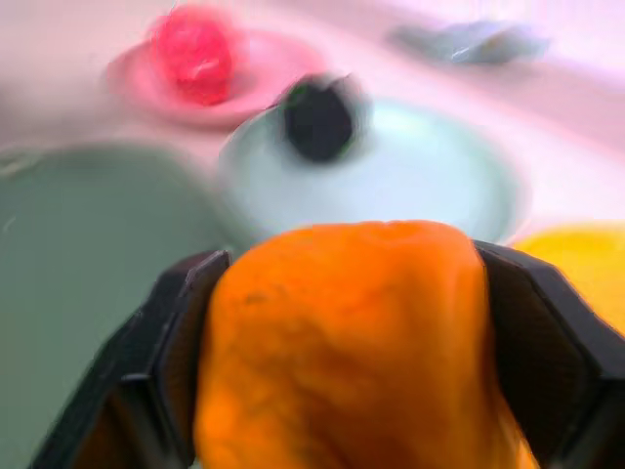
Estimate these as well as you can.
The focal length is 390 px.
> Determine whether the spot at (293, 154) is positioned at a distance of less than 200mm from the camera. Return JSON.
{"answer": false}
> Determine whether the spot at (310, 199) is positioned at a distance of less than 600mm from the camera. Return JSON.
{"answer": true}
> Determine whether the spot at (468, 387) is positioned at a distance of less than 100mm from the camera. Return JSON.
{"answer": true}
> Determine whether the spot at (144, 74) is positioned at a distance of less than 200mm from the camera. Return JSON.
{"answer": false}
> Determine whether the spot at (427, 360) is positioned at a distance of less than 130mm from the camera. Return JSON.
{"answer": true}
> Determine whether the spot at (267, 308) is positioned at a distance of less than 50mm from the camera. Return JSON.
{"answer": false}
